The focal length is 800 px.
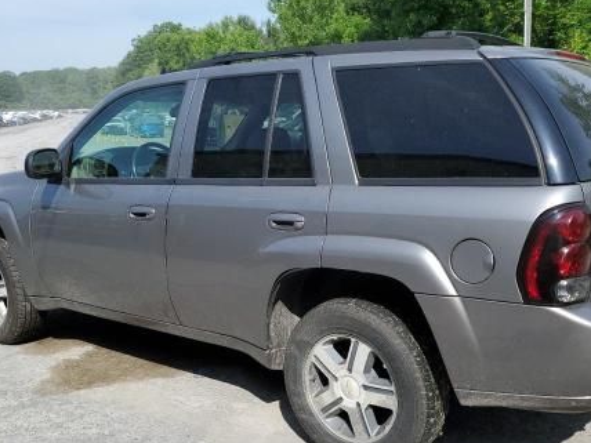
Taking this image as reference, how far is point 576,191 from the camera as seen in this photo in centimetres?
305

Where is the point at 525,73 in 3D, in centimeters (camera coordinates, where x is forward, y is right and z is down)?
(334, 96, -62)

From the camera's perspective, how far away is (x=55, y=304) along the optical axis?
525 cm

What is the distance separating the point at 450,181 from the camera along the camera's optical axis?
330 cm

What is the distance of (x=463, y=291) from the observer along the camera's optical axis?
3180 mm

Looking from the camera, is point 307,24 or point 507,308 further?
point 307,24

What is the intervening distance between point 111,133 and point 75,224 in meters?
0.59

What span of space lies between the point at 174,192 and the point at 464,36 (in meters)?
1.70

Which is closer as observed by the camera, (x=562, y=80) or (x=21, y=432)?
(x=562, y=80)

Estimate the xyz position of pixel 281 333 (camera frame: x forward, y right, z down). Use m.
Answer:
(4.00, -0.07, 0.56)

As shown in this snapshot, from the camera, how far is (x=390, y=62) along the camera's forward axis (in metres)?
3.64

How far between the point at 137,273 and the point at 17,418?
1.00 meters

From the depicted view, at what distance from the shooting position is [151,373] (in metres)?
5.02

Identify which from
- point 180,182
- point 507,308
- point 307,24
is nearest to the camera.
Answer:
point 507,308

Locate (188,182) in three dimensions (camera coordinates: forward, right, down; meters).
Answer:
(4.28, -0.57, -0.20)

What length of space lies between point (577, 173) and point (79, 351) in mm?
3714

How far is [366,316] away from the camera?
348 centimetres

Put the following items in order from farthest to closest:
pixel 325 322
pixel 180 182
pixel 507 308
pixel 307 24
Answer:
pixel 307 24
pixel 180 182
pixel 325 322
pixel 507 308

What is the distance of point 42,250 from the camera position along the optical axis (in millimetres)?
5160

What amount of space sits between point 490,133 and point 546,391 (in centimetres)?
106

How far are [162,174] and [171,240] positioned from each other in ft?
1.35

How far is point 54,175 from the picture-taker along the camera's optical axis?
5.06 metres

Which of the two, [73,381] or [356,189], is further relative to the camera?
[73,381]
